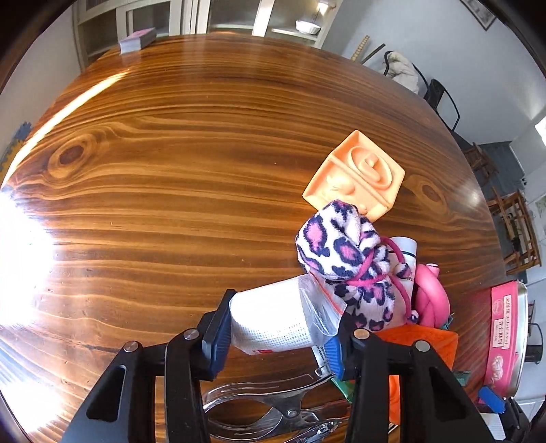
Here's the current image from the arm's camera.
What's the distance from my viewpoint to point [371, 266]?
4.4 inches
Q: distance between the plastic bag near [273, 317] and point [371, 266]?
2.5 inches
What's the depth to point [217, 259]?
5.4 inches
